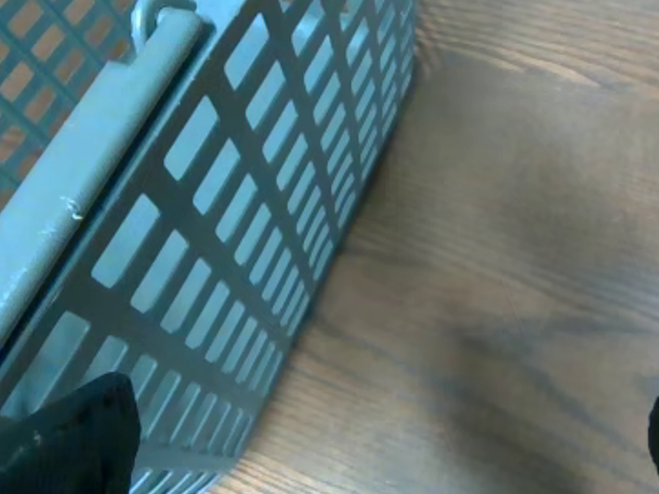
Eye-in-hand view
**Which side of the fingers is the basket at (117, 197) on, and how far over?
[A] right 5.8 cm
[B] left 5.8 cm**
[B] left 5.8 cm

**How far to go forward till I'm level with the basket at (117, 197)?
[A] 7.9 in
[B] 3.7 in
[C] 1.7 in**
[C] 1.7 in

